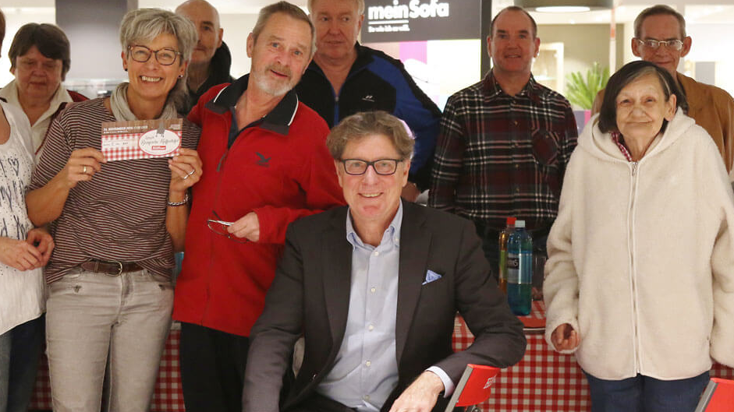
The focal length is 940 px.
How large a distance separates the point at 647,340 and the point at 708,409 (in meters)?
0.41

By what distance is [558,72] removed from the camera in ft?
64.8

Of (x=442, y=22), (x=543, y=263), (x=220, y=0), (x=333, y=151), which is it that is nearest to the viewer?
(x=333, y=151)

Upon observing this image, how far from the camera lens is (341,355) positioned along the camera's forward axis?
2.65m

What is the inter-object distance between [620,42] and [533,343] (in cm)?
1720

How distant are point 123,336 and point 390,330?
2.69ft

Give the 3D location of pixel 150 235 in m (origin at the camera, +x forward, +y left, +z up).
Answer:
(2.81, 0.65, -0.09)

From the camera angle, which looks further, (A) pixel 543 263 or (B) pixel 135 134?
(A) pixel 543 263

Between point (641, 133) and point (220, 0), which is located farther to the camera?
point (220, 0)

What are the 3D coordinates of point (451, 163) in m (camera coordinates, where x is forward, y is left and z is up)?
(3.85, -0.35, 0.17)

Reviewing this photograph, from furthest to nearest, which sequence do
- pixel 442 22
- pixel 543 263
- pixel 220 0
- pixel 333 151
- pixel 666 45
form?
pixel 220 0, pixel 442 22, pixel 666 45, pixel 543 263, pixel 333 151

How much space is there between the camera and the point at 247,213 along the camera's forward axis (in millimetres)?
2815

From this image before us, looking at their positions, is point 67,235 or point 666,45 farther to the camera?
point 666,45

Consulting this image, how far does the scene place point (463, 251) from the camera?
2.68 m

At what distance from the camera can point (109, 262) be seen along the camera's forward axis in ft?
9.11

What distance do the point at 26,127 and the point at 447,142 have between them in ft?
5.44

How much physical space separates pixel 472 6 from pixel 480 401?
535 centimetres

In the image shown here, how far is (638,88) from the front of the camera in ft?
8.96

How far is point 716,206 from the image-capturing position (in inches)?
105

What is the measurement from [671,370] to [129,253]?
1610 millimetres

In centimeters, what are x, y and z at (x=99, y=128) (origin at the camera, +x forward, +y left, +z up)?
(279, 79, 23)

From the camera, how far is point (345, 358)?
264 cm

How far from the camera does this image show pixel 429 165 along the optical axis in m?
4.09
